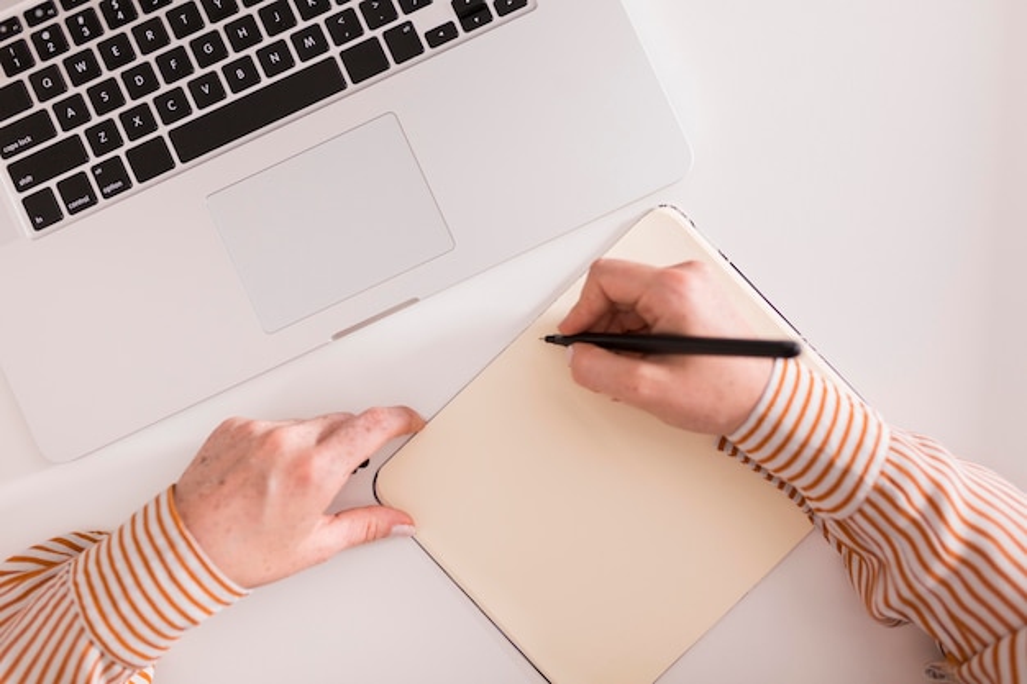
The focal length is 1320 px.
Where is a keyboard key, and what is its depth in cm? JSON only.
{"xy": [256, 110], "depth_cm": 68.1}
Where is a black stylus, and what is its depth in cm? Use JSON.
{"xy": [681, 343], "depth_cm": 63.0}
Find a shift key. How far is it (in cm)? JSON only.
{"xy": [48, 163], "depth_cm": 67.9}
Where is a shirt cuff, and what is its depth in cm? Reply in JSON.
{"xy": [148, 584], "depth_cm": 64.9}
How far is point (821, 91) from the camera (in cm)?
71.1
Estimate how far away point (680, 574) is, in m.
0.684
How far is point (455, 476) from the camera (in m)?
0.692
